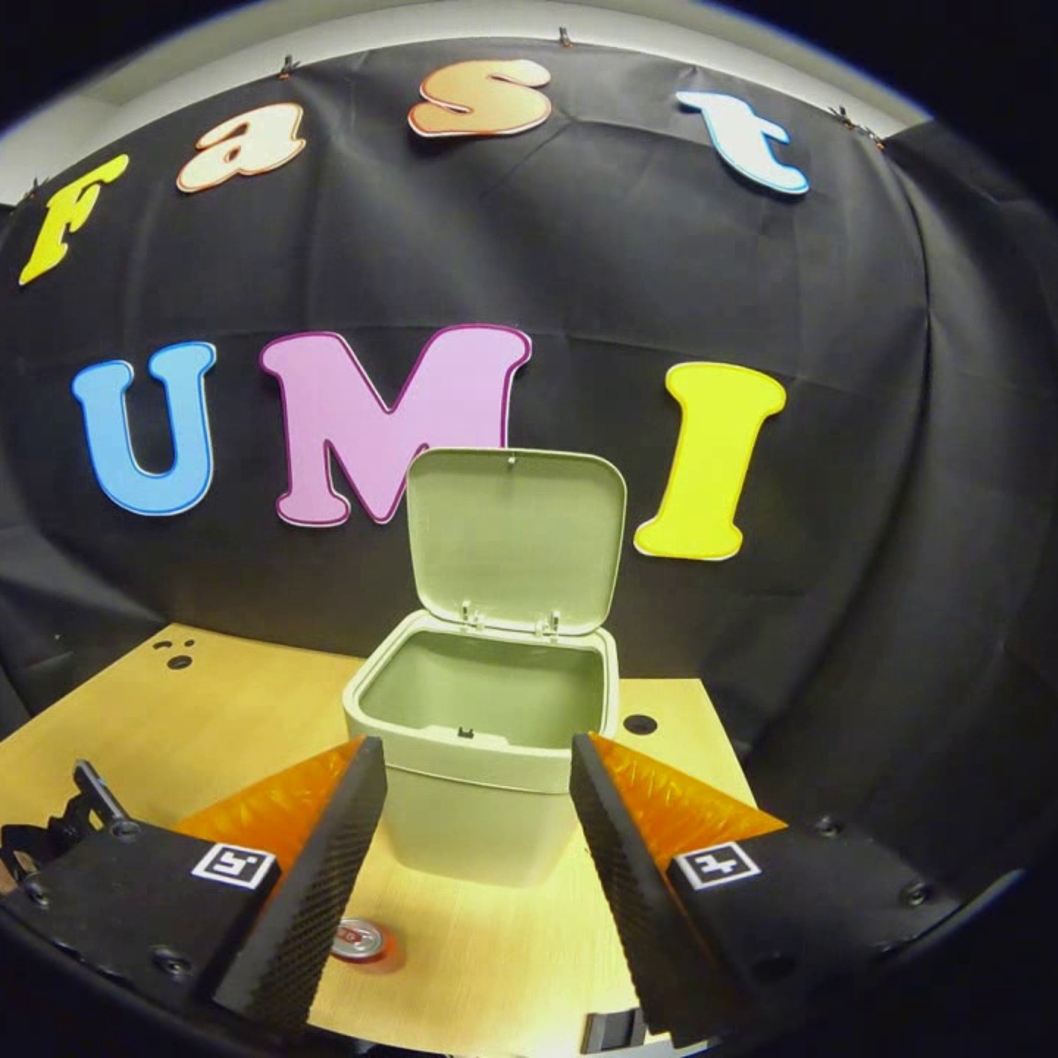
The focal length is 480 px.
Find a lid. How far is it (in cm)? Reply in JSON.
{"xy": [512, 509], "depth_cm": 39.7}
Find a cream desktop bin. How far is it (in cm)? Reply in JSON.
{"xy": [479, 688], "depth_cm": 49.9}
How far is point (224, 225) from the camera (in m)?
0.43
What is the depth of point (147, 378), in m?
0.54
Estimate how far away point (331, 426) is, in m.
0.57
